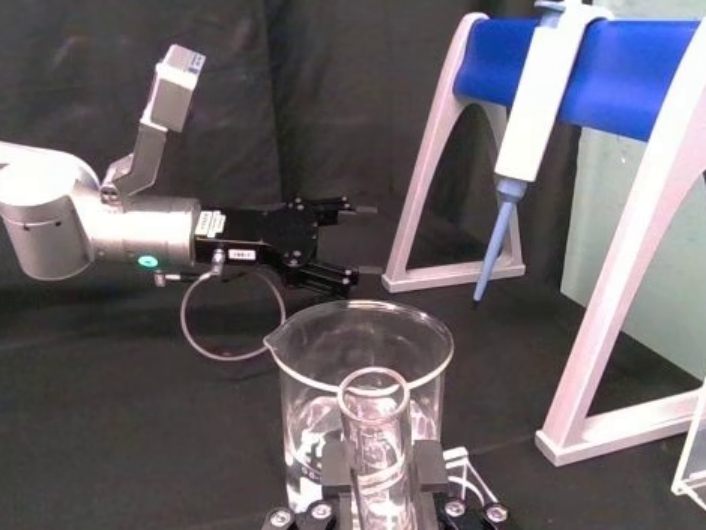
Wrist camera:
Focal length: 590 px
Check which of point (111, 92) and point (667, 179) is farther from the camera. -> point (111, 92)
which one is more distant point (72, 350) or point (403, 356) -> point (72, 350)
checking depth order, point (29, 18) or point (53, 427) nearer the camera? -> point (53, 427)
